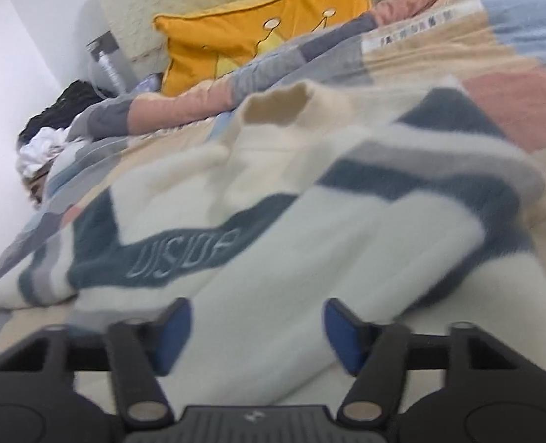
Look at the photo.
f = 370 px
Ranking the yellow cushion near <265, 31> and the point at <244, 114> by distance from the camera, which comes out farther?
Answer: The yellow cushion near <265, 31>.
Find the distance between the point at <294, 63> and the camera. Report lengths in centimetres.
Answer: 66.9 centimetres.
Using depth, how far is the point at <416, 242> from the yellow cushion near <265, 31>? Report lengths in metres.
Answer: 0.831 metres.
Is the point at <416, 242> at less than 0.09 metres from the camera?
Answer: No.
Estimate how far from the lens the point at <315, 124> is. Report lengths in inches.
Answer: 17.1 inches.
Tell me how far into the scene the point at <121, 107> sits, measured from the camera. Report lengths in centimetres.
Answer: 75.9 centimetres.
